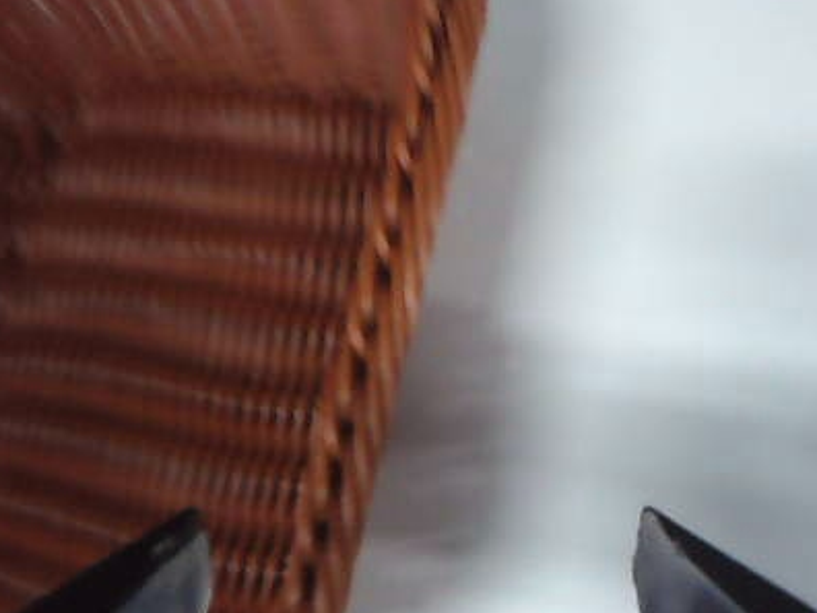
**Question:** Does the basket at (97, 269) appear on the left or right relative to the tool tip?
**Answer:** I'd say left.

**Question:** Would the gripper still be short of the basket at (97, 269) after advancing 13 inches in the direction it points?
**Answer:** Nope

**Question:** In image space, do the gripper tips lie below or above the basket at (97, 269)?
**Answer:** The gripper tips appear below the basket at (97, 269) in the picture.

